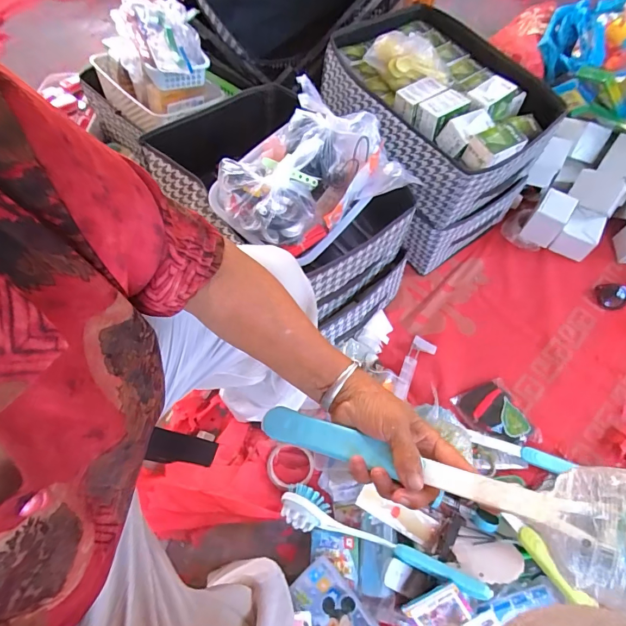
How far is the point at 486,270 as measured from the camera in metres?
0.96

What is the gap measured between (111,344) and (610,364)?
0.97 metres

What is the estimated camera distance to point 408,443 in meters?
0.31

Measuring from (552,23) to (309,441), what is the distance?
1.40 metres

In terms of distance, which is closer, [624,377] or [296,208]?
[296,208]

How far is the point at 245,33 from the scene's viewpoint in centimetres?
109.3

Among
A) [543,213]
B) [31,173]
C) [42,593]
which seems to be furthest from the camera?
[543,213]

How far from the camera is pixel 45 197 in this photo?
194 mm

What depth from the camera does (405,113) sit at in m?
0.72

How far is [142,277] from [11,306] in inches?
4.74

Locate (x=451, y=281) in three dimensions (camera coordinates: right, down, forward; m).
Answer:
(0.336, -0.076, 0.951)

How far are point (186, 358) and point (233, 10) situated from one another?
1058 millimetres

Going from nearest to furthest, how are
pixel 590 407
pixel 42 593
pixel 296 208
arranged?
pixel 42 593 → pixel 296 208 → pixel 590 407

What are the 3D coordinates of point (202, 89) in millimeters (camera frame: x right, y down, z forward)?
(-239, -480, 869)

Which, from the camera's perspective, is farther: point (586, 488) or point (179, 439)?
point (179, 439)

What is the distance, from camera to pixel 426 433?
1.082 ft

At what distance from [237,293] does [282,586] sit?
502 millimetres

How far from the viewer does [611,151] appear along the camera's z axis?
0.95 metres

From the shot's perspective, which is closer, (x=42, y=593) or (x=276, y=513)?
(x=42, y=593)

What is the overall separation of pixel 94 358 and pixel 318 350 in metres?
0.18

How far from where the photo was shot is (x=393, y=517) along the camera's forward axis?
667 mm

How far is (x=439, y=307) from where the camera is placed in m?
0.92

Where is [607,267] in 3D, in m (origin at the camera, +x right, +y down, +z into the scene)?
(0.740, -0.114, 0.984)
